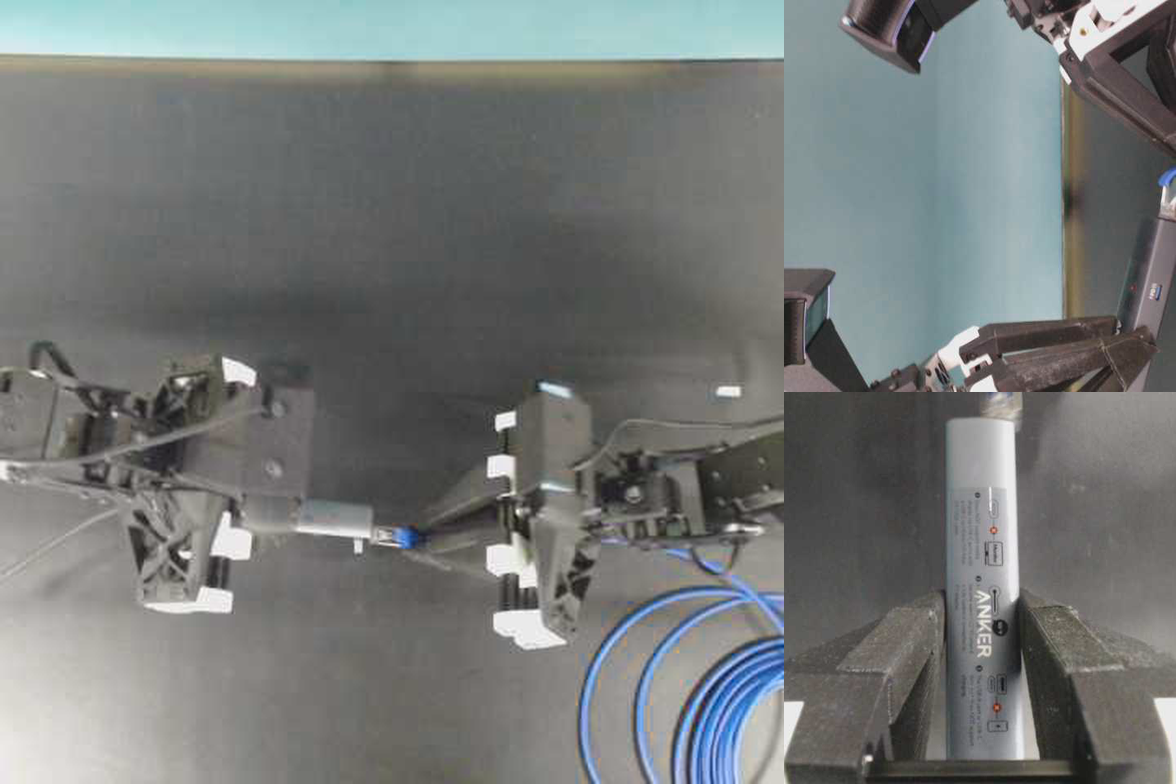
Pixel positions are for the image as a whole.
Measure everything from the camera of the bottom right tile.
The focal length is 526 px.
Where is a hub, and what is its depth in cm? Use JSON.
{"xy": [981, 553], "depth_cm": 15.6}
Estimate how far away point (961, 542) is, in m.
0.157
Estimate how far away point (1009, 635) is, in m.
0.155
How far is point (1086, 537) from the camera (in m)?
0.242
